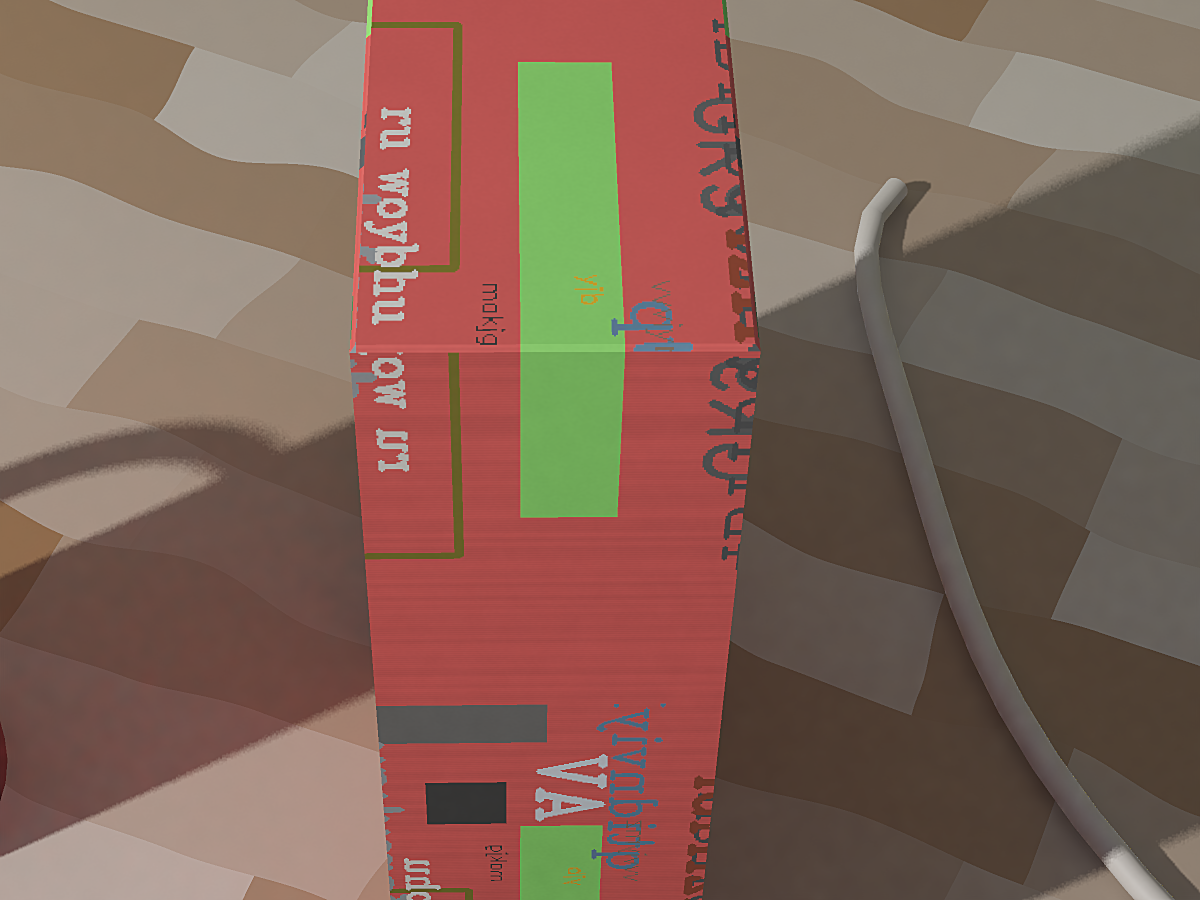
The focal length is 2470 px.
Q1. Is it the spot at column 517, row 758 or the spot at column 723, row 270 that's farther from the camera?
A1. The spot at column 517, row 758.

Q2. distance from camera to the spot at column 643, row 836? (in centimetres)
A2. ~44.8 centimeters.

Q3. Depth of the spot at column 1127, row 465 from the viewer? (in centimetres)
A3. ~61.9 centimeters.

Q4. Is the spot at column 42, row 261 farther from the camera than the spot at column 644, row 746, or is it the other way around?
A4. The spot at column 42, row 261.

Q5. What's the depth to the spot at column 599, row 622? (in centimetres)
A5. ~40.0 centimeters.

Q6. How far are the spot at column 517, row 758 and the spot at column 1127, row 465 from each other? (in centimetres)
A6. ~24.5 centimeters.

